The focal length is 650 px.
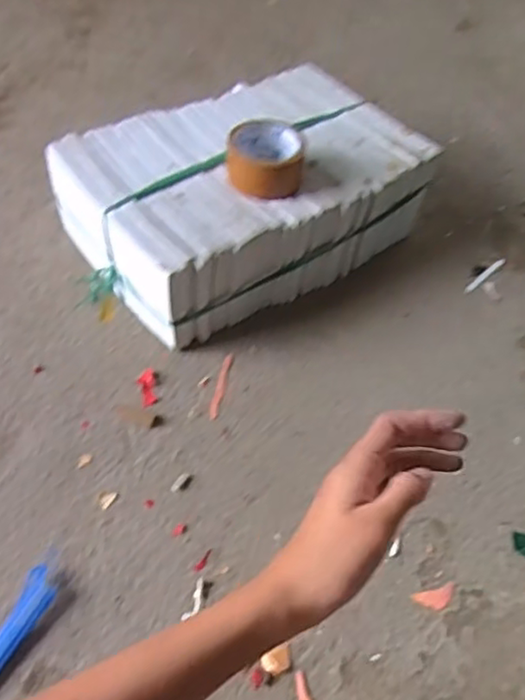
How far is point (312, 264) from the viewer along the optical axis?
0.853m

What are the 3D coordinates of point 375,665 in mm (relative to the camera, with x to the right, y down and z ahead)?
(106, 296, 596)

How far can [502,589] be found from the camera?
2.126 ft

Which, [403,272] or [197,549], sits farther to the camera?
[403,272]

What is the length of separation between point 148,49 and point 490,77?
67.2 cm

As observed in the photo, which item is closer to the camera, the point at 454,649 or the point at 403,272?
the point at 454,649

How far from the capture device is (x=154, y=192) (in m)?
0.787

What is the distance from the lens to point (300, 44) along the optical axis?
135.4cm

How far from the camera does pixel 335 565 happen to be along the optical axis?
0.303 meters

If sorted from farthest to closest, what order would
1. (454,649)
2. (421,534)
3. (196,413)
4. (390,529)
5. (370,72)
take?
(370,72)
(196,413)
(421,534)
(454,649)
(390,529)

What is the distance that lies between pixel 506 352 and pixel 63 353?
55.9 centimetres

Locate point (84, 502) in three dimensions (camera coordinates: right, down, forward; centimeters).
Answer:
(-18.5, 15.9, 67.1)

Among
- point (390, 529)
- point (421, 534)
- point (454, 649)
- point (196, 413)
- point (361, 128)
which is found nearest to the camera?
point (390, 529)

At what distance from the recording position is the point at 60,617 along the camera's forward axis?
59.5 cm

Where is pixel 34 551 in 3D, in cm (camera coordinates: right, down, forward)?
(-22.6, 20.0, 63.7)

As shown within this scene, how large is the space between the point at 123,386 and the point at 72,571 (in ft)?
0.741

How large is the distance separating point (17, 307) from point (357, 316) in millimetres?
437

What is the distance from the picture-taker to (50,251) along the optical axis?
90.4 cm

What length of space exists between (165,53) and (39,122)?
322 millimetres

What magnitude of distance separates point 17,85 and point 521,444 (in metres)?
0.998

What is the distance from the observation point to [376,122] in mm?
919

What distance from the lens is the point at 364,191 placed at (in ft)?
2.695

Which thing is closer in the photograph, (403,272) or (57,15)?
(403,272)
